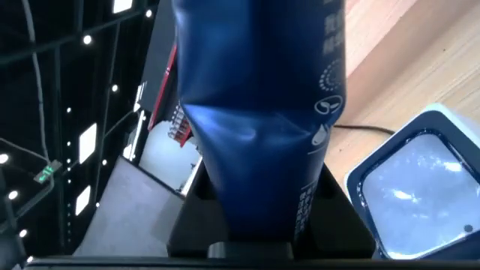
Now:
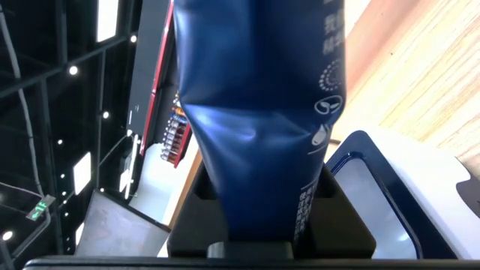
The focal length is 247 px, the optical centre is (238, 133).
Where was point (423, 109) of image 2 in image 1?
[477, 101]
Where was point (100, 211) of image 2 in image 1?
[123, 175]
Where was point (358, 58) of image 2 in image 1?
[404, 52]
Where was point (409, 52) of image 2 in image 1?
[465, 49]
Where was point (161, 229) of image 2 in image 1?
[179, 198]
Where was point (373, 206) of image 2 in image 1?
[450, 169]
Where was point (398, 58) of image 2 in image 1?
[451, 54]
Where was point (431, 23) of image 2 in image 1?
out of view
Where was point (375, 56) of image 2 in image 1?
[424, 51]
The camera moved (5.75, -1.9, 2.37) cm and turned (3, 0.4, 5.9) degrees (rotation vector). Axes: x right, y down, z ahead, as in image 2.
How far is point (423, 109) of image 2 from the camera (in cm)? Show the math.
In image 1: (477, 101)
Lens distortion: small
With the camera's turn undone = (477, 101) rotated by (-3, -0.4, -5.9) degrees = (468, 90)
Disparity in x = 468 - 423 = 45 px
Pixels from centre = 468 - 238 = 230 px
Depth = (focal length · move right - pixels from centre · move ahead) / disparity = (247 · 5.75 - 230 · 2.37) / 45 = (1420.25 - 545.1) / 45 = 875.15 / 45 = 19.4 cm
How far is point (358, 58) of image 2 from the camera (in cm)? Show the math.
In image 1: (404, 52)
Lens distortion: small
With the camera's turn undone = (404, 52) rotated by (-3, -0.4, -5.9) degrees = (390, 50)
Disparity in x = 390 - 358 = 32 px
Pixels from centre = 390 - 238 = 152 px
Depth = (focal length · move right - pixels from centre · move ahead) / disparity = (247 · 5.75 - 152 · 2.37) / 32 = (1420.25 - 360.24) / 32 = 1060.01 / 32 = 33.1 cm
